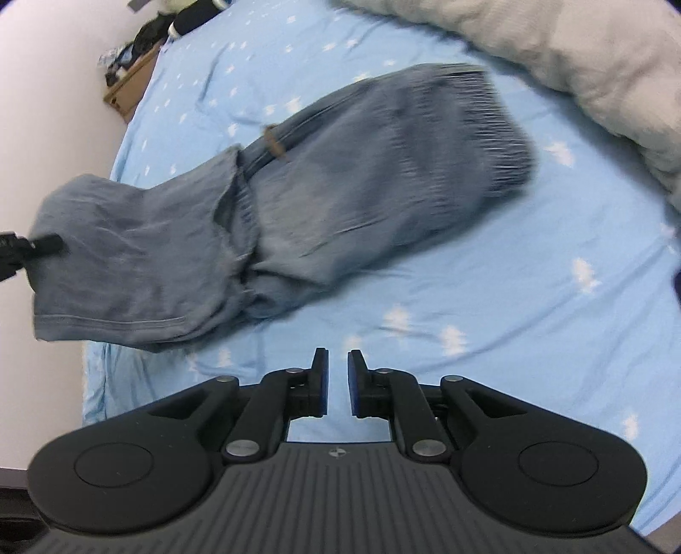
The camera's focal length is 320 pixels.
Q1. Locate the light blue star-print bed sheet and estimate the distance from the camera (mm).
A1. (468,307), 266 millimetres

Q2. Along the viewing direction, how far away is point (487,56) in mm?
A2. The camera is 337 millimetres from point (487,56).

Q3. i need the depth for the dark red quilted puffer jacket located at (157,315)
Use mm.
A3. The camera can't see the dark red quilted puffer jacket from here.

